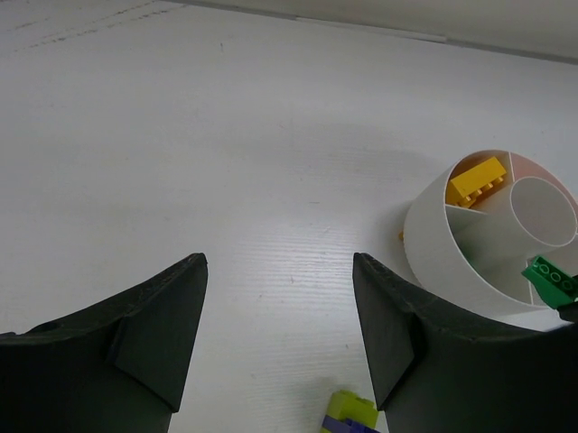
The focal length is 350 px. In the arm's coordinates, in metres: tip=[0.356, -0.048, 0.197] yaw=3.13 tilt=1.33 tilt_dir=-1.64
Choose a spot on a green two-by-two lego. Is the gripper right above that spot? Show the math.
Green two-by-two lego: pixel (556, 288)
Spot straight below the gripper: (243, 326)
Offset right in the picture ~ 0.191 m
Offset up in the picture ~ 0.006 m
Picture right, in the arm's axes = (cos(yaw), sin(yaw)) = (cos(3.13), sin(3.13)) = (-1.000, 0.012)
Picture up, in the arm's axes = (-sin(yaw), cos(yaw)) = (-0.012, -1.000)
Move = offset right * picture right + offset up * picture up = 0.191 * (-1.000, 0.012) + 0.006 * (-0.012, -1.000) = (-0.191, -0.004) m
Target = tip + move = (0.356, -0.048) + (-0.191, -0.004) = (0.165, -0.052) m
Distance to move = sqrt((-0.191)**2 + (-0.004)**2) = 0.191 m
Lined up (within 0.02 m)? 0.191 >= 0.02, so no
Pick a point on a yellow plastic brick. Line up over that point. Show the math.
Yellow plastic brick: pixel (472, 184)
Spot straight below the gripper: (243, 326)
Offset right in the picture ~ 0.189 m
Offset up in the picture ~ 0.111 m
Picture right, in the arm's axes = (cos(yaw), sin(yaw)) = (cos(3.13), sin(3.13)) = (-1.000, 0.012)
Picture up, in the arm's axes = (-sin(yaw), cos(yaw)) = (-0.012, -1.000)
Move = offset right * picture right + offset up * picture up = 0.189 * (-1.000, 0.012) + 0.111 * (-0.012, -1.000) = (-0.190, -0.109) m
Target = tip + move = (0.356, -0.048) + (-0.190, -0.109) = (0.166, -0.157) m
Distance to move = sqrt((-0.190)**2 + (-0.109)**2) = 0.219 m
Lined up before moving (within 0.02 m)? 0.219 >= 0.02, so no
